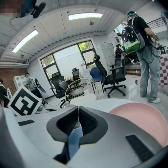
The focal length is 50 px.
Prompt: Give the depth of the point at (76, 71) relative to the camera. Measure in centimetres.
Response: about 250.1 cm

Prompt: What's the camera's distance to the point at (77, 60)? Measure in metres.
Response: about 2.818 m

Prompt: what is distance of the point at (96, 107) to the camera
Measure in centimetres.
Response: about 28.8 cm

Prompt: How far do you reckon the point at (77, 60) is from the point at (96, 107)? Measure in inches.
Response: about 119.3 in

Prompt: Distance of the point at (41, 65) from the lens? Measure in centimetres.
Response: about 235.7 cm

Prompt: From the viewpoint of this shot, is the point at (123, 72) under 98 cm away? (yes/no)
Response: no

